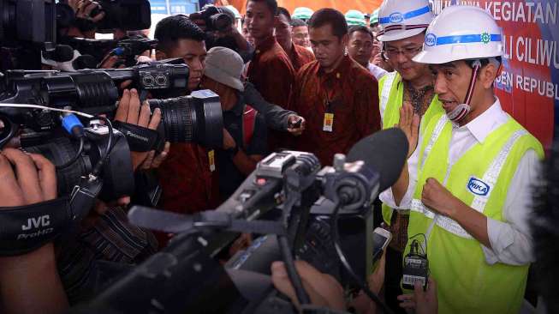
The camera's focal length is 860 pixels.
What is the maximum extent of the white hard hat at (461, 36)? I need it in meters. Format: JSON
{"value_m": 0.26}
